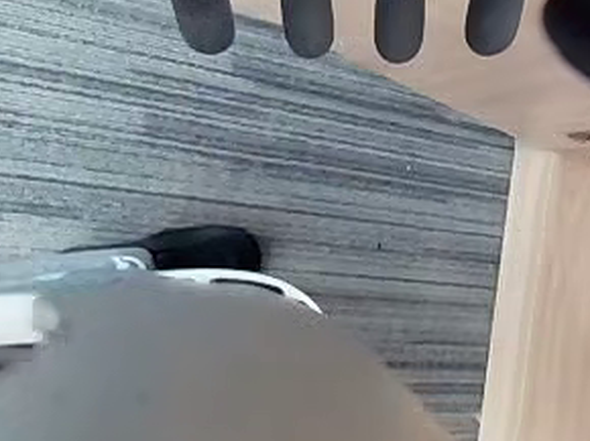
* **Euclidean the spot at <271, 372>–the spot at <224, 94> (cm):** 54.1
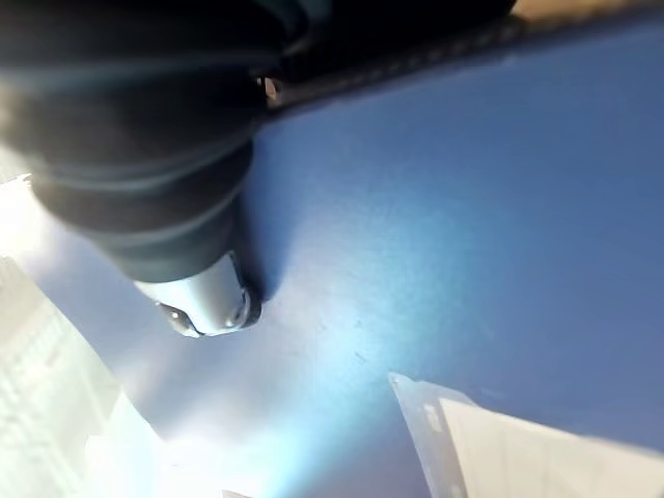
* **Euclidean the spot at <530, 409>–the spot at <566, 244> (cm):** 5.8
